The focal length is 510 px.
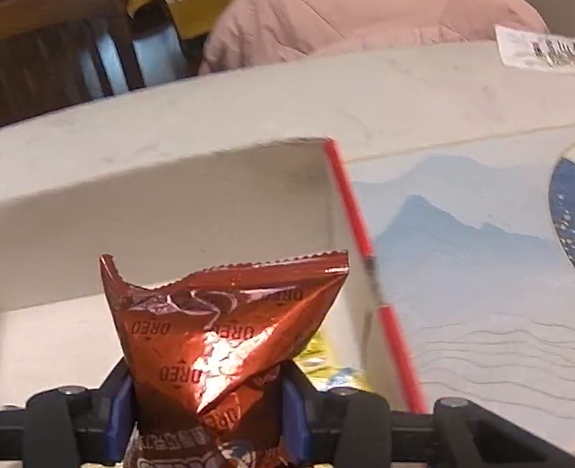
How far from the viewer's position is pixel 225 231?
0.334 meters

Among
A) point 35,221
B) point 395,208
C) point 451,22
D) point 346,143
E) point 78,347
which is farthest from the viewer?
point 451,22

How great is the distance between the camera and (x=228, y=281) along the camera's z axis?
126 millimetres

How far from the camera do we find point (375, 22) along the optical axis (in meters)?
0.651

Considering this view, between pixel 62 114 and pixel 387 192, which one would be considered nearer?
pixel 387 192

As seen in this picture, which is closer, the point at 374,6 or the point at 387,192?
the point at 387,192

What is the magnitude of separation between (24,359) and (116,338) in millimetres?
74

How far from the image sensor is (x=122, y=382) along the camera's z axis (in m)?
0.111

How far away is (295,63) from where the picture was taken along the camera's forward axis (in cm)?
54.6

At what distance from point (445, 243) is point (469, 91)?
209mm

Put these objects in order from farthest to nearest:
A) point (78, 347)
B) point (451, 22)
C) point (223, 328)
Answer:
1. point (451, 22)
2. point (78, 347)
3. point (223, 328)

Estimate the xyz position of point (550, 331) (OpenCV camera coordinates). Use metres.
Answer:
(0.184, 0.064, 0.314)

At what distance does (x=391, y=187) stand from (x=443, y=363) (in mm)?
157

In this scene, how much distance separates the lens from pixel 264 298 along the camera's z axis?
12.2 cm

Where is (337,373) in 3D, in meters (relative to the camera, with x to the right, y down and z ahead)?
(0.032, 0.084, 0.303)

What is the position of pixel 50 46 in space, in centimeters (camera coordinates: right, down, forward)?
(-48.3, -40.0, 93.3)

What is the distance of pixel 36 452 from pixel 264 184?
0.255 m

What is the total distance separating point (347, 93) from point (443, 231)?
0.193m

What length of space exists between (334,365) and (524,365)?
0.128 meters

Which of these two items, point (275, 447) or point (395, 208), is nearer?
point (275, 447)

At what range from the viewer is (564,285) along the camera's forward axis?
1.100 ft

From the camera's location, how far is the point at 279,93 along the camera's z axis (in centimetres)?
51.0

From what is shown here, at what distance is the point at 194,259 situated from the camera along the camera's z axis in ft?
1.139
